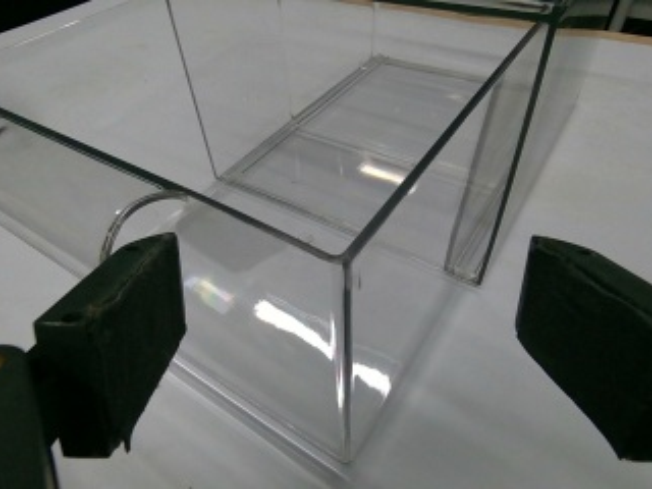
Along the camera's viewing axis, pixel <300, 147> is 27.3 cm out.
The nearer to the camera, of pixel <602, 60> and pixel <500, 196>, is pixel <500, 196>.
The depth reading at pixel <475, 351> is 17.1 cm.
